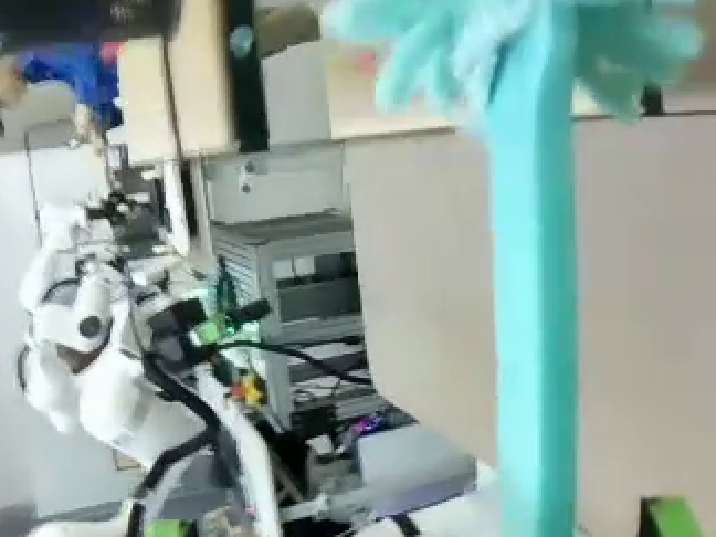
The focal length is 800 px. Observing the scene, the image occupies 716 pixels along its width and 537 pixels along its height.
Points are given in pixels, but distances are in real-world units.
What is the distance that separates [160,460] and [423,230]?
50.3 centimetres

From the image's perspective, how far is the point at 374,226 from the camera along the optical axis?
1.070m

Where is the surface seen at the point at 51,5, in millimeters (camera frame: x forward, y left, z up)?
(308, 130, 112)

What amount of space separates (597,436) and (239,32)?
0.530 metres

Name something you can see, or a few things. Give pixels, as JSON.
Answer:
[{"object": "duster handle", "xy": [533, 420]}]

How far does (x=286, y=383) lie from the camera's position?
8.099 feet

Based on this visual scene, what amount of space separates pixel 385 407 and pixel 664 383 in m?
2.066

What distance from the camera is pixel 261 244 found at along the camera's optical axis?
2.369m

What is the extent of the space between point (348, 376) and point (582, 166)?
2.069 m

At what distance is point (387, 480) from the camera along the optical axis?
2.551 meters

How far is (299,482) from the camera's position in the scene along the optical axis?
269.2 centimetres

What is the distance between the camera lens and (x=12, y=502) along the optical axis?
19.404 feet

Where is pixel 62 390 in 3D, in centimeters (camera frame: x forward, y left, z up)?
(215.7, 85.0, -34.2)

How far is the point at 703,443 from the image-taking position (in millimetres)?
539

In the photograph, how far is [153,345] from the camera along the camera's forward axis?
1.015m

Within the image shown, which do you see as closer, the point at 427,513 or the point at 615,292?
the point at 615,292

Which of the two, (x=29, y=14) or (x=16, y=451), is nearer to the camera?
(x=29, y=14)

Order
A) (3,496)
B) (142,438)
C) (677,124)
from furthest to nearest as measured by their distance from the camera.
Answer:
1. (3,496)
2. (142,438)
3. (677,124)
